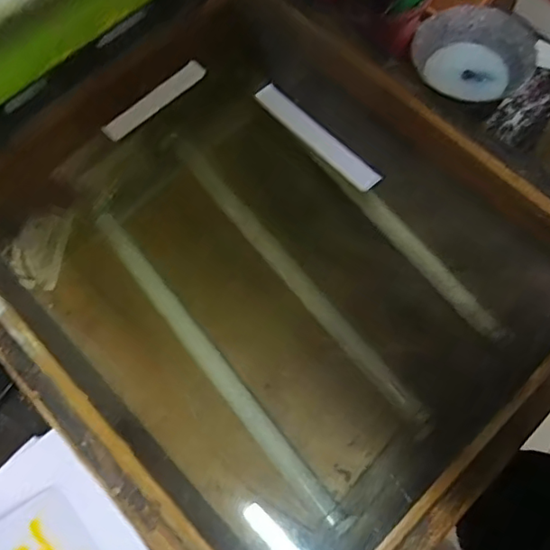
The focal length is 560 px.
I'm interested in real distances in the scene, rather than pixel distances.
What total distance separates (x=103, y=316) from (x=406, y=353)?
1.181ft

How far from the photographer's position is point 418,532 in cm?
43.0

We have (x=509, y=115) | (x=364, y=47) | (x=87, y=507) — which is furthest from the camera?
(x=509, y=115)

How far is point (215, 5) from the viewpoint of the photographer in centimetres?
66.0

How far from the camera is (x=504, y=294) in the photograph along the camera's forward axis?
0.652m

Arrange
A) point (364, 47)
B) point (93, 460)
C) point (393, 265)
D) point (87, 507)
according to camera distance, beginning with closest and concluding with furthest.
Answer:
point (93, 460) < point (87, 507) < point (364, 47) < point (393, 265)

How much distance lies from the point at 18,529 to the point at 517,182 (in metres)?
0.586

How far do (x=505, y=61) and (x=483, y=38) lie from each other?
42 millimetres

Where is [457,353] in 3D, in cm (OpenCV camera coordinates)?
(21.0, 9.1, 63.2)

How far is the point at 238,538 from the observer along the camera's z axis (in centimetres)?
56.4

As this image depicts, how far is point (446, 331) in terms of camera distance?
2.110 ft

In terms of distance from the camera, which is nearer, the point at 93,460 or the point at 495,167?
the point at 93,460

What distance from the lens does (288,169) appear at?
69.4cm

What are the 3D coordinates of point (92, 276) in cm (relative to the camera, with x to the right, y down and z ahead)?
(-21.8, 0.3, 68.3)

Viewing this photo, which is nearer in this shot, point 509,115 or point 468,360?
point 468,360

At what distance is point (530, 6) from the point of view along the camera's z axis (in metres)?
0.769

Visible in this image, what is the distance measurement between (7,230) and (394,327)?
1.538ft

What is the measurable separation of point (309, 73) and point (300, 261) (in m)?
0.224

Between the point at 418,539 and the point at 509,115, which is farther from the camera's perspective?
the point at 509,115

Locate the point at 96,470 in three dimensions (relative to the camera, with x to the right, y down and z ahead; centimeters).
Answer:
(-15.0, 16.5, 47.2)

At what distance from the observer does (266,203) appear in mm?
693

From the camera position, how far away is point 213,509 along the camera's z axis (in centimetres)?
57.3

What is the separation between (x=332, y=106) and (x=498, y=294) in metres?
0.299
